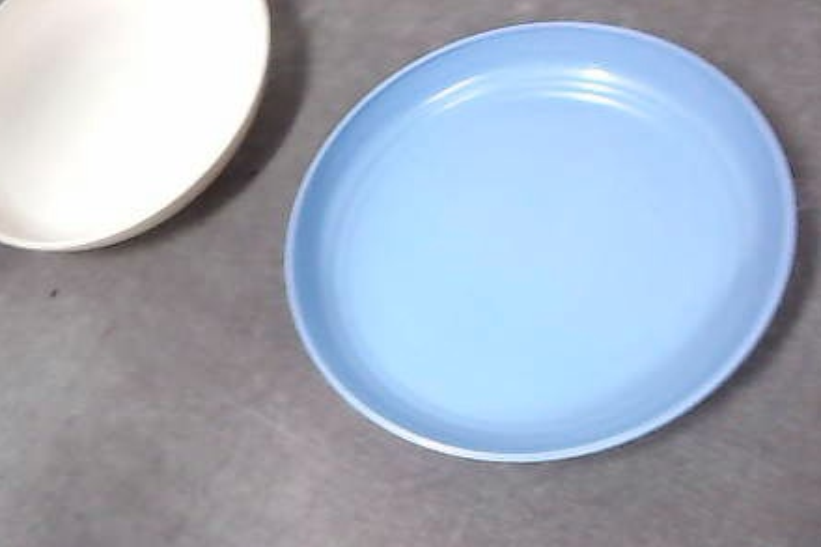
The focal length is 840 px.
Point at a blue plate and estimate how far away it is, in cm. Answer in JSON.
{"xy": [542, 239], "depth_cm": 36.3}
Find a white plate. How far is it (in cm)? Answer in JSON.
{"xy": [105, 92], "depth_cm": 47.2}
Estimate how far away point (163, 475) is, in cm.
38.5
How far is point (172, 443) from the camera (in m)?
0.389
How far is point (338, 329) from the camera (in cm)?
37.0
